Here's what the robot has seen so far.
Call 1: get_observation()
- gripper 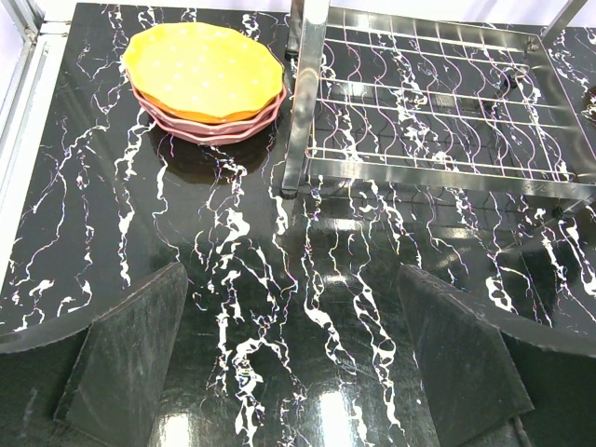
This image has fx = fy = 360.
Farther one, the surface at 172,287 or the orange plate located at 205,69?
The orange plate located at 205,69
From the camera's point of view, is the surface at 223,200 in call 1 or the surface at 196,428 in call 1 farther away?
The surface at 223,200 in call 1
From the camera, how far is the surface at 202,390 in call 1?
342 mm
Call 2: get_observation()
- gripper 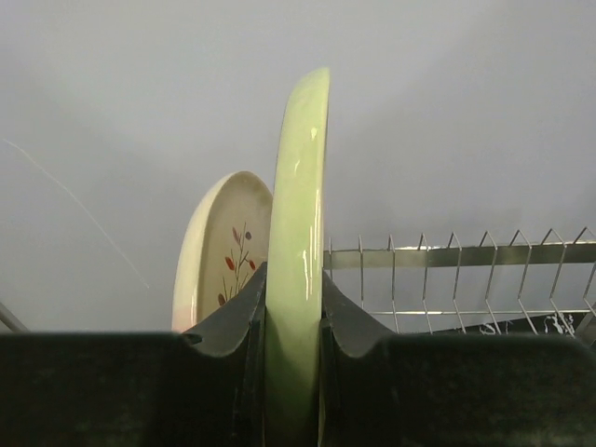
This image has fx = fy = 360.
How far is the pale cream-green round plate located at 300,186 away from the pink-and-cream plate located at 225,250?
120 mm
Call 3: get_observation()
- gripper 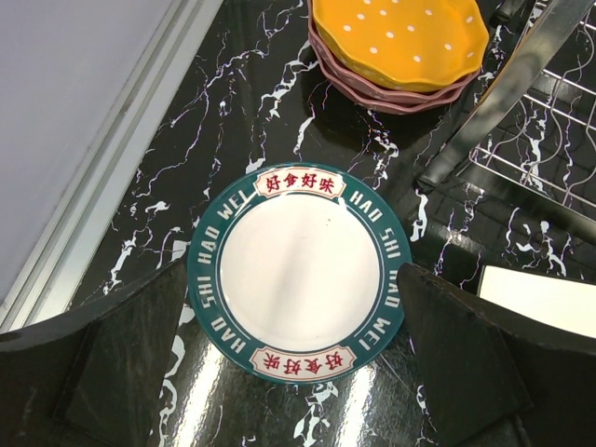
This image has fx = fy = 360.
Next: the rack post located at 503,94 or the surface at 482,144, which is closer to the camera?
The rack post located at 503,94
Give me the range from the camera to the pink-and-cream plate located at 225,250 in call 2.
212 mm
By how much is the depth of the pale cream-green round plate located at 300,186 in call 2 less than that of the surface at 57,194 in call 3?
261 mm
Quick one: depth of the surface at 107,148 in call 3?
379 mm
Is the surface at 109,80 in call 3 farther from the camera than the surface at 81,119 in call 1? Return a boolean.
False
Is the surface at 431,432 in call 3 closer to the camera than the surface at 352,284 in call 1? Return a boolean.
True
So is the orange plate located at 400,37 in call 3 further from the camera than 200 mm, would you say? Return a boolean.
True
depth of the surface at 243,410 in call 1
339 mm
